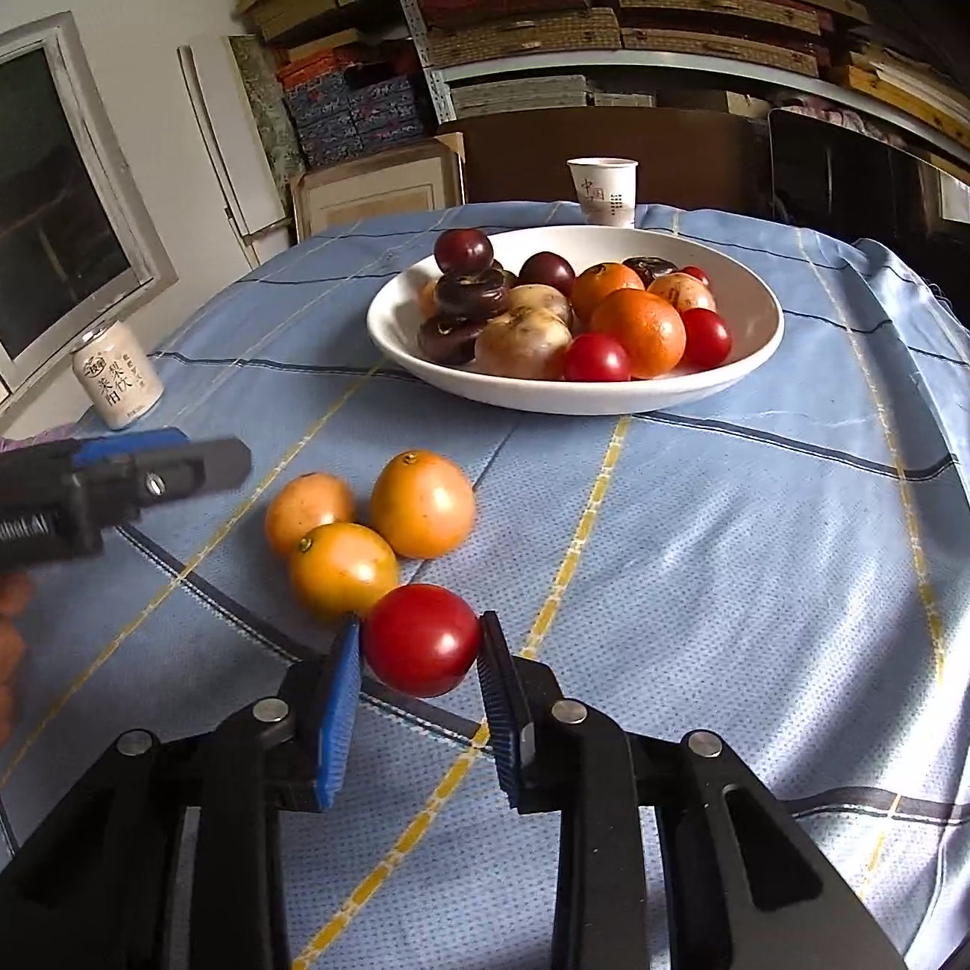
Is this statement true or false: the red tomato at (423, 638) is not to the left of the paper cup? false
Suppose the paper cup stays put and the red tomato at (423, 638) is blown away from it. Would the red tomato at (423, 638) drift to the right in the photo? no
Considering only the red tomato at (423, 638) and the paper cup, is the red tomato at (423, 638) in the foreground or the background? the foreground
